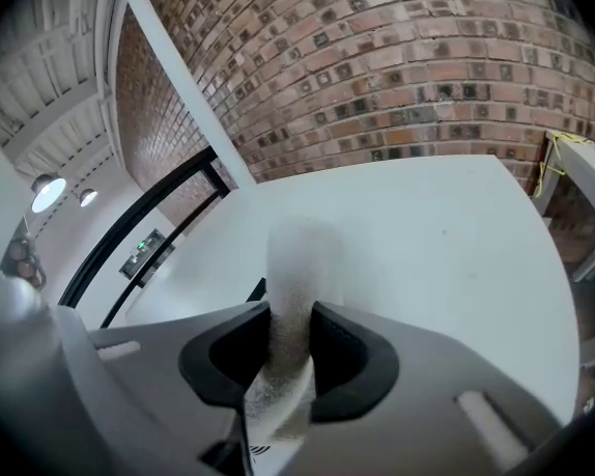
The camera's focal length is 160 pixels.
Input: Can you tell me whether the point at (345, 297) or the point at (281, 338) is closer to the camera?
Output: point at (281, 338)
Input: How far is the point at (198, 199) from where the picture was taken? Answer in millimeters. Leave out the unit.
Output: 1533
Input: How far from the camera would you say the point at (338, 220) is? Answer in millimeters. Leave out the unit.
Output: 242
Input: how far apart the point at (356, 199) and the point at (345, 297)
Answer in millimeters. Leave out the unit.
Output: 169
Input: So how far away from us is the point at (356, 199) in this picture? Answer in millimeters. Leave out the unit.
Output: 257
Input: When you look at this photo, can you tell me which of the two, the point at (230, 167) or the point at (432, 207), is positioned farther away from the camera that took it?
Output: point at (230, 167)
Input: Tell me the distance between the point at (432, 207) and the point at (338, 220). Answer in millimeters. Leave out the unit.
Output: 140
